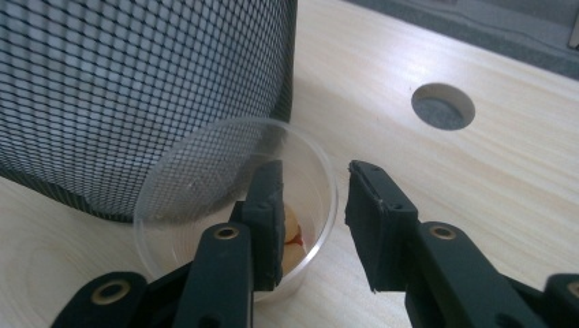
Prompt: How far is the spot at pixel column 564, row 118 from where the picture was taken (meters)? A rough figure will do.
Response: about 0.23 m

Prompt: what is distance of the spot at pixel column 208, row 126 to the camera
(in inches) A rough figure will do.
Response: about 5 in

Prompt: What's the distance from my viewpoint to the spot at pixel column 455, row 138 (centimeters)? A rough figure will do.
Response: about 23 cm

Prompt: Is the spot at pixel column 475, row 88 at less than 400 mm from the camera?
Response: yep

